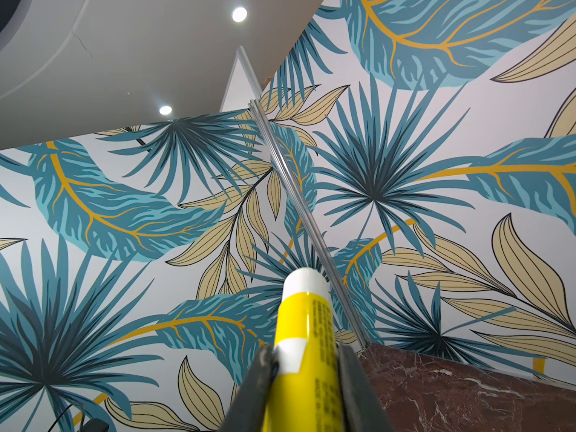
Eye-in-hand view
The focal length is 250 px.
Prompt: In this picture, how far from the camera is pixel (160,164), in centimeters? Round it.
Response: 75 cm

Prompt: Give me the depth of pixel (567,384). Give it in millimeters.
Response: 473 mm

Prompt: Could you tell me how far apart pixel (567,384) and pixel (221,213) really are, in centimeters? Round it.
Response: 89 cm

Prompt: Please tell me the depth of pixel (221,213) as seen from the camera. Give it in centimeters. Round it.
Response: 81 cm

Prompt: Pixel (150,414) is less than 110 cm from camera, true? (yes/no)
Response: yes

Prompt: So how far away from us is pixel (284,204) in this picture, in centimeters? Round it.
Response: 93 cm

